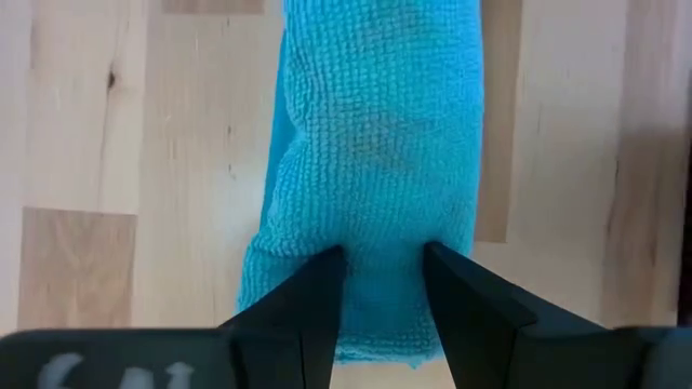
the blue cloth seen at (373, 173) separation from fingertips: 0.028 m
